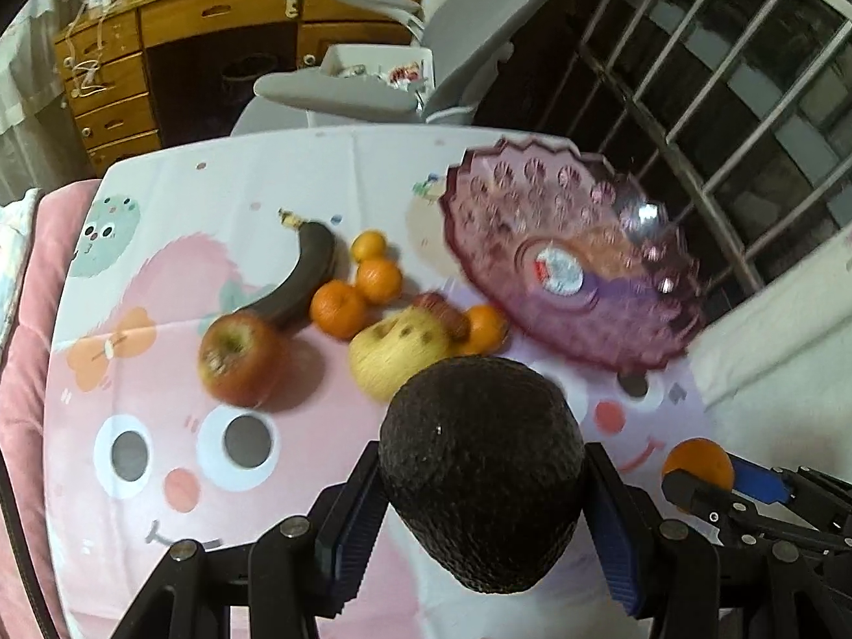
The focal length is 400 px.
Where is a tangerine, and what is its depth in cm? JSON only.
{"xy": [339, 310], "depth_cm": 28.4}
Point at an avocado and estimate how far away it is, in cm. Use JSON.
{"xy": [479, 436], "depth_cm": 8.5}
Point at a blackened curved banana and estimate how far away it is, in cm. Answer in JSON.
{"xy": [285, 307], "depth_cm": 28.2}
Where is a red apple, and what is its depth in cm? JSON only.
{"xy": [241, 359], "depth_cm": 22.5}
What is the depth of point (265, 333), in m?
0.24
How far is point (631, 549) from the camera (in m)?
0.06
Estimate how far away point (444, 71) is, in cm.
54.8
